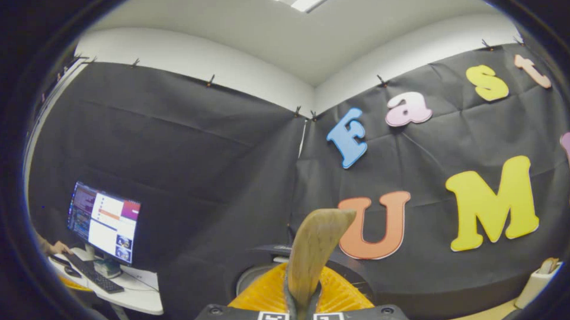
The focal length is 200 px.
point (163, 149) depth (from camera) - 1060 millimeters
Euclidean distance point (179, 213) to point (311, 42) - 2277 millimeters
Euclidean point (379, 173)–point (270, 229) - 632 millimeters
